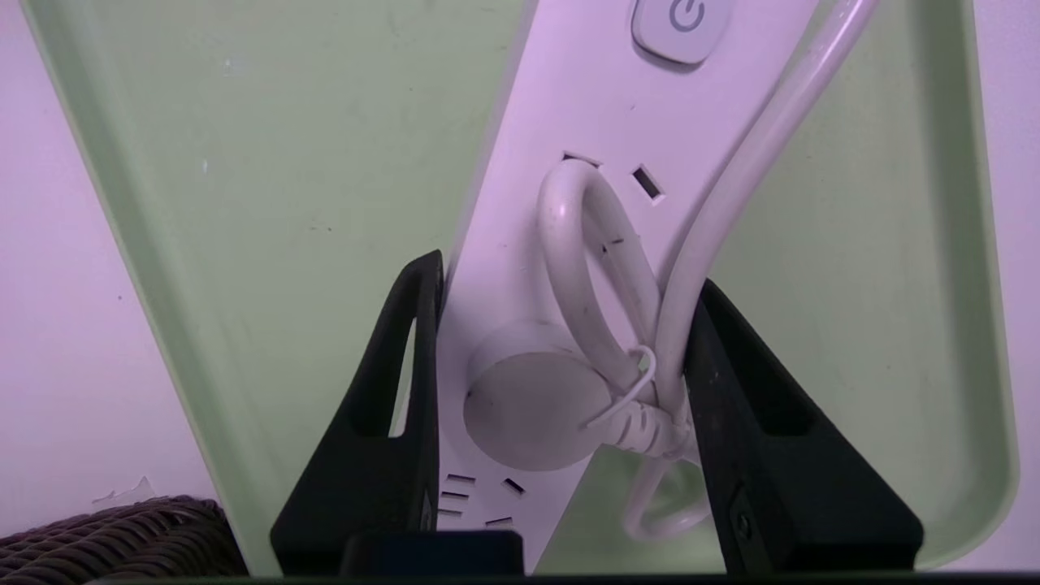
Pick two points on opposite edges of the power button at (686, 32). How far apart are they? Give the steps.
Real size ~ 1.7 cm
Opposite edges: (632, 32), (722, 32)
Size in pixels = 722 - 632 = 90 px
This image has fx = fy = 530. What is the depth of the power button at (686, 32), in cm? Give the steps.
Depth = focal length * real size / size in pixels = 530 * 1.7 / 90 = 10.0 cm
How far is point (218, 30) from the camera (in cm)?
16.9
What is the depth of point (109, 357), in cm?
20.5
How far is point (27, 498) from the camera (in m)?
0.225
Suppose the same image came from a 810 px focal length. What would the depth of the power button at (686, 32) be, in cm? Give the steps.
Depth = focal length * real size / size in pixels = 810 * 1.7 / 90 = 15.3 cm
